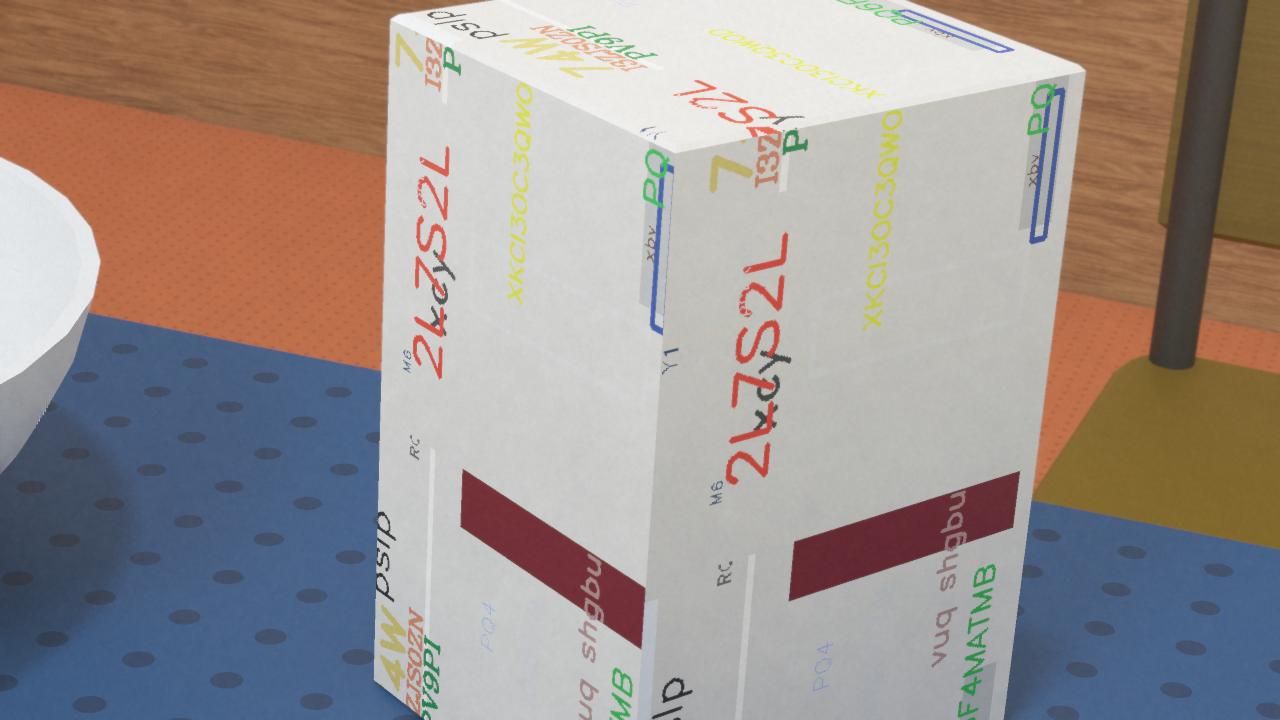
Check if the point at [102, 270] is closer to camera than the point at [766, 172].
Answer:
no
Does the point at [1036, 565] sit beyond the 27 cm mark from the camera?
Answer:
yes
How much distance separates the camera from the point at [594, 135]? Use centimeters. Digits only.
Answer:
37.5
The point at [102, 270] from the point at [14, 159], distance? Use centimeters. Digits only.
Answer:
36.5
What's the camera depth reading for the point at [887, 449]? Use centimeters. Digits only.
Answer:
40.8
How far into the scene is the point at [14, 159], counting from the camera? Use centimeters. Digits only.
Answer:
326.8
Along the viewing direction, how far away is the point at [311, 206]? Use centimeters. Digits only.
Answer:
318.3
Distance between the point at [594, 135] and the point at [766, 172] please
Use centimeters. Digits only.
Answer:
2.3
